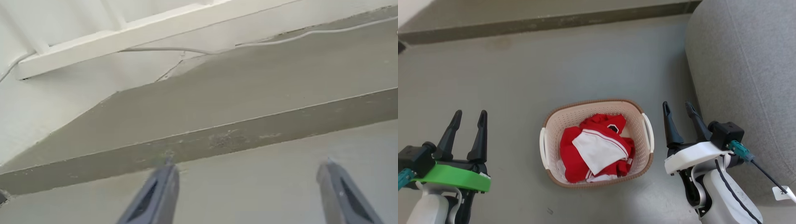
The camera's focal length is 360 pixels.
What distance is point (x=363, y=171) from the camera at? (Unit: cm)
56.4

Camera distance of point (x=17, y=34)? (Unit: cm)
80.4

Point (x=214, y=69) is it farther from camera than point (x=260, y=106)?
yes

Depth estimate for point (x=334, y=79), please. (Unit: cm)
66.8

